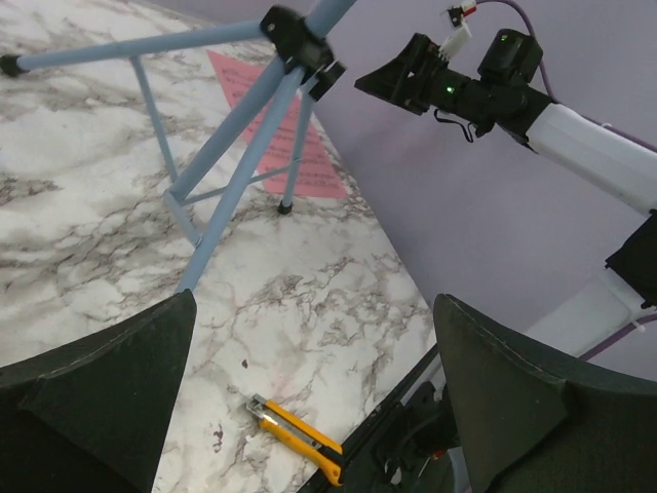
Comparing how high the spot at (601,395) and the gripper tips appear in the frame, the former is lower.
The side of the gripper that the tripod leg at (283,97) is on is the left.
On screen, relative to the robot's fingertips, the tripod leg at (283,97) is higher.
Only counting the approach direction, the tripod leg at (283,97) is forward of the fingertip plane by 198 millimeters.
